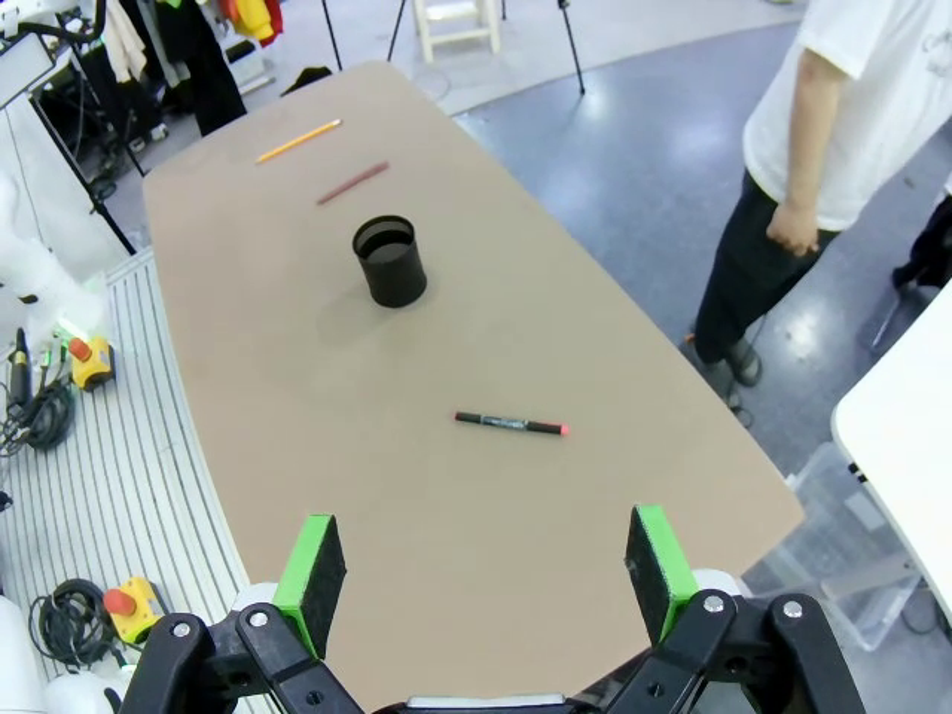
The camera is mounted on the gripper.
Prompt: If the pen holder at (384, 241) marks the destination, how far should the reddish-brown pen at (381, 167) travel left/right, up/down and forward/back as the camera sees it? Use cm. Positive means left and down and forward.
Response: (-4.1, 17.8, -17.5)

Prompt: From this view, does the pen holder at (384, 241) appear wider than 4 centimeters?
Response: Yes.

